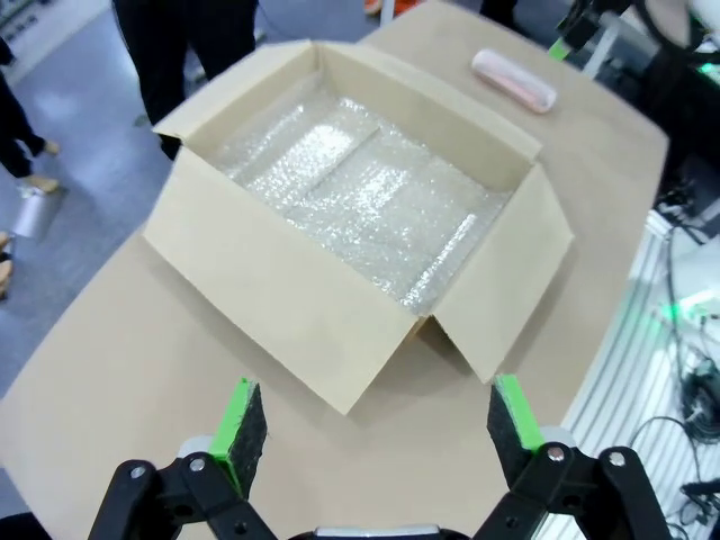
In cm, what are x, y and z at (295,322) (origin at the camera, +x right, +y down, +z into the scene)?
(-6.6, 4.7, 41.4)

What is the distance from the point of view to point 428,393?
0.448 meters

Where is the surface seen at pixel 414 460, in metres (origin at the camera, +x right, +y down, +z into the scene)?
(0.061, 0.204, 0.418)

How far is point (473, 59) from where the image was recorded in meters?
0.676

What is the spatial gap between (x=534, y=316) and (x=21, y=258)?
197.1 cm

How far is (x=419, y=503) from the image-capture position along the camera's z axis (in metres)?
0.400

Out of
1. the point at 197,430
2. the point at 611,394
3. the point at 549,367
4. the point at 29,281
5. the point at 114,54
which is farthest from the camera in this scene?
the point at 114,54

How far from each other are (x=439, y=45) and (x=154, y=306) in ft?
2.188

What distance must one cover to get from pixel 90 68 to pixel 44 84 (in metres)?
0.376

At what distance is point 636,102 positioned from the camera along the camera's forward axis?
1975mm

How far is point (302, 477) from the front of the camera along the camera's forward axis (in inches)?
15.98

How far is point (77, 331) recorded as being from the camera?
44.8 centimetres

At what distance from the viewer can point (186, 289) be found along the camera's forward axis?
480 mm

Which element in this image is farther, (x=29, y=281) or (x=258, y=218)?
(x=29, y=281)

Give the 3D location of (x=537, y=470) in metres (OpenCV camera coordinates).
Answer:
(0.043, 0.047, 0.085)

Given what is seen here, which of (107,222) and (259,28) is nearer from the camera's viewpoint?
(107,222)

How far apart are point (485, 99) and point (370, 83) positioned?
21.8 cm

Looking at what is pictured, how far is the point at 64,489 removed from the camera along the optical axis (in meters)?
0.368

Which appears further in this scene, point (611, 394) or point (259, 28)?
point (259, 28)

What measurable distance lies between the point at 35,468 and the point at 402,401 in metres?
0.496

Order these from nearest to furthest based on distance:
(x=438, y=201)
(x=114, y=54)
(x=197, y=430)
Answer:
(x=197, y=430) → (x=438, y=201) → (x=114, y=54)

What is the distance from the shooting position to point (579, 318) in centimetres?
48.8

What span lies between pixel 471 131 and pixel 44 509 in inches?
29.99
